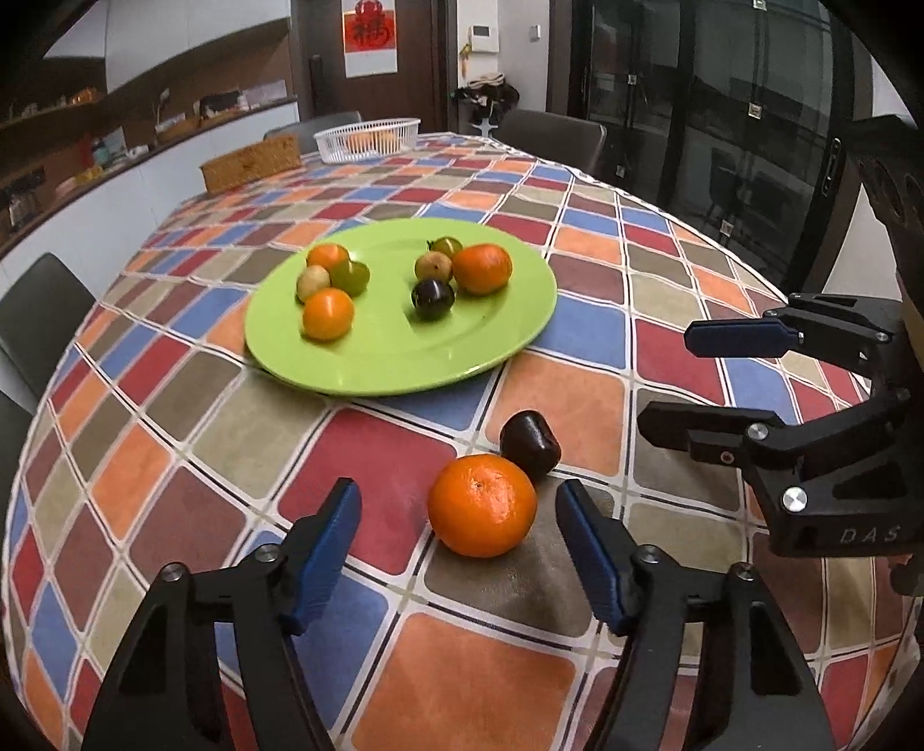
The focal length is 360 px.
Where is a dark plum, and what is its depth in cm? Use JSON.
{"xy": [530, 443], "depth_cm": 14.5}
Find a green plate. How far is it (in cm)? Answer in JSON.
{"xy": [497, 341], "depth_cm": 19.2}
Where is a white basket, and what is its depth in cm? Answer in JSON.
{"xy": [367, 137], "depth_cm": 59.3}
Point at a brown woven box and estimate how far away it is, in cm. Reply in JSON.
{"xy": [250, 166], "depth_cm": 62.2}
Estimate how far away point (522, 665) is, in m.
0.10
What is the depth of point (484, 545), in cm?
11.1
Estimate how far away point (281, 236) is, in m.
0.36
